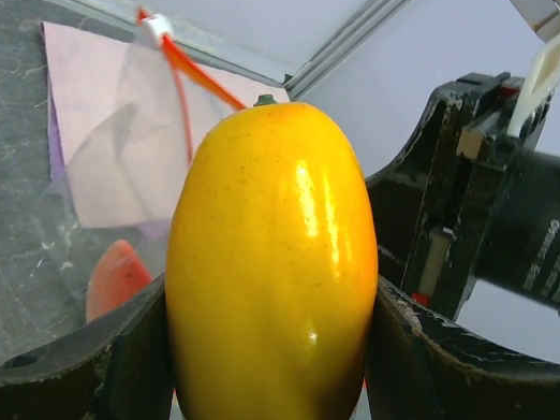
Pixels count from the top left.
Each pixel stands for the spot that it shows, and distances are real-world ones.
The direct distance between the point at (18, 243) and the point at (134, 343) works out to 32.9 centimeters.
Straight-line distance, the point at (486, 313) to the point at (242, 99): 49.7 centimeters.
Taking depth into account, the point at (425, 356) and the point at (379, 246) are 12.2 centimeters apart.
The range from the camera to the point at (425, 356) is 8.1 centimeters.
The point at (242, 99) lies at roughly 66.4 centimeters from the camera.
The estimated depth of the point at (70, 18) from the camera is 52.8 centimeters.
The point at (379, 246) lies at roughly 20.1 centimeters from the camera.
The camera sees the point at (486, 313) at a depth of 62.7 centimeters.
